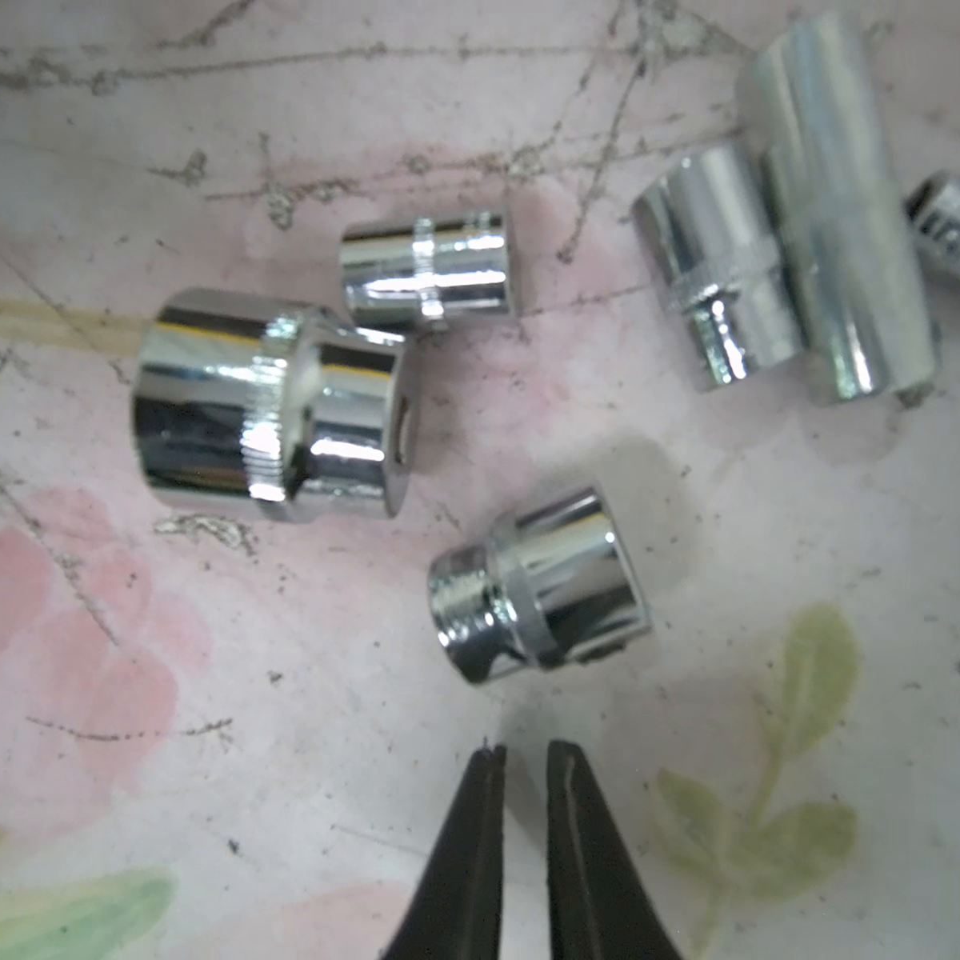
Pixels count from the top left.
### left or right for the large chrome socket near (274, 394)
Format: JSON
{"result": "left"}

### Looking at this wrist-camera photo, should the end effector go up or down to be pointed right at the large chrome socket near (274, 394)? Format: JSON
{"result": "up"}

